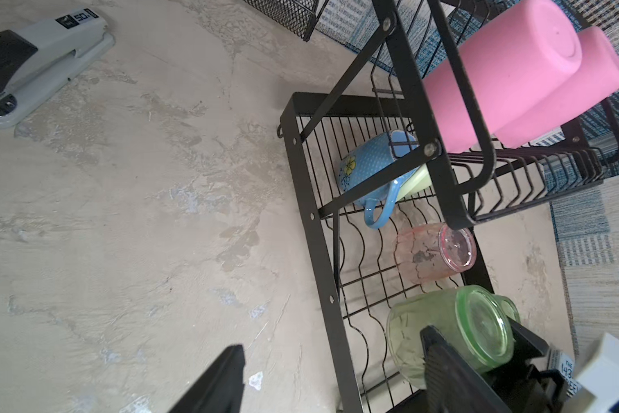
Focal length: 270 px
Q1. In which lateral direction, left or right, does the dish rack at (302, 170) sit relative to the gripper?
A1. Left

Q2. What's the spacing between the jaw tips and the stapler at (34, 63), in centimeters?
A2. 37.6 centimeters

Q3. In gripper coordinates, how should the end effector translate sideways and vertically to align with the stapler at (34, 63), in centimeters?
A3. 28.8 centimeters to the left, 8.3 centimeters up

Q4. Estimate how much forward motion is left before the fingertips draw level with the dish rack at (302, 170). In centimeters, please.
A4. 27.5 centimeters

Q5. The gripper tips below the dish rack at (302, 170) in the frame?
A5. Yes

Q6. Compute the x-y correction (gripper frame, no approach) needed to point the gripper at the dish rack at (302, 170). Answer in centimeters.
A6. 4.4 centimeters to the left, 3.6 centimeters down

